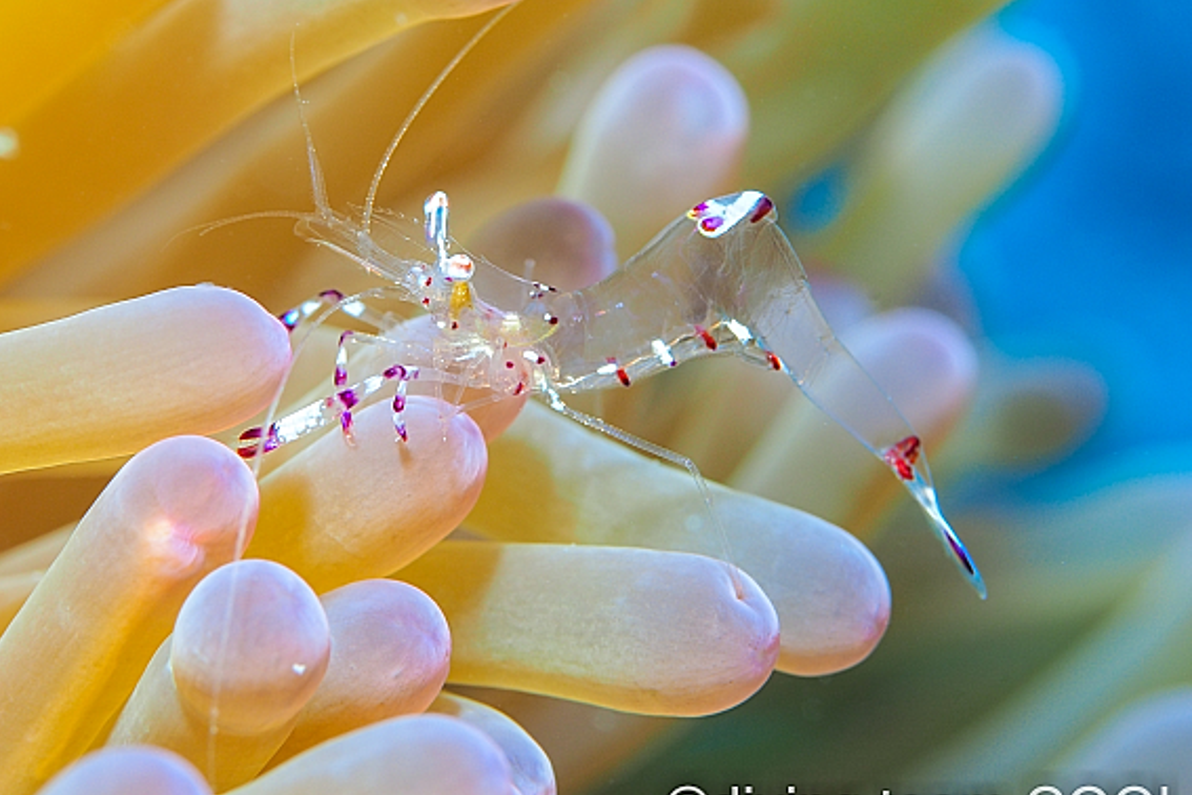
| sensor-to-transparent shrimp distance | 53 mm |
